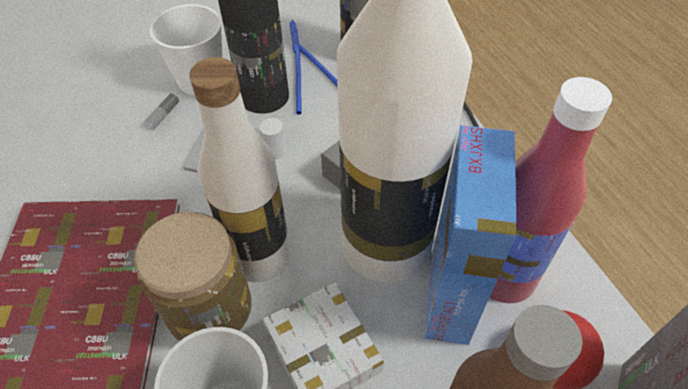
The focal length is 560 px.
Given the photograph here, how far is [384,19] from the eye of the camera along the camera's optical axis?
326 mm

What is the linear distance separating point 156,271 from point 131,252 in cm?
13.7

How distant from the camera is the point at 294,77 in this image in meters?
0.700

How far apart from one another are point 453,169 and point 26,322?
0.393 metres

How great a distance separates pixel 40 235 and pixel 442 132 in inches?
16.21

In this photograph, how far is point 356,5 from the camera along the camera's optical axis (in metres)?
0.638

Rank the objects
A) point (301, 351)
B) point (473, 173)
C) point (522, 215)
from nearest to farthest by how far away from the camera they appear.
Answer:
point (473, 173) → point (522, 215) → point (301, 351)

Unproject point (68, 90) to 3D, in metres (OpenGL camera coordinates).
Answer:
(-0.338, 0.128, -0.691)

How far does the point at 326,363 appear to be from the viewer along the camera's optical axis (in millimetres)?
455

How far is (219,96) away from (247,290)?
0.199 metres

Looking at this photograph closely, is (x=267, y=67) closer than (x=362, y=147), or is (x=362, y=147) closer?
(x=362, y=147)

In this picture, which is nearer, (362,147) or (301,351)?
(362,147)

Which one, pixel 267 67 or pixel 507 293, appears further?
pixel 267 67

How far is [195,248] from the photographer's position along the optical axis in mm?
430

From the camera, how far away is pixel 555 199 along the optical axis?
39.5 cm

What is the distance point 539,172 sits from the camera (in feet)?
1.280

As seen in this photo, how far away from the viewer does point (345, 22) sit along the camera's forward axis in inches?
26.23

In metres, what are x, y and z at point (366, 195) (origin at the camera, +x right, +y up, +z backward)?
(0.017, -0.001, -0.430)

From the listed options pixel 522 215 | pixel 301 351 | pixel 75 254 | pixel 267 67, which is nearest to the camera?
pixel 522 215

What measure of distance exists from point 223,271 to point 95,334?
154 millimetres

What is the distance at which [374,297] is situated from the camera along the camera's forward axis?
1.708 ft

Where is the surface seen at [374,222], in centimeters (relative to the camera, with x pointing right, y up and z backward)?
(2.4, -2.2, -45.3)

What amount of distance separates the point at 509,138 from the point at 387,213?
0.107 meters
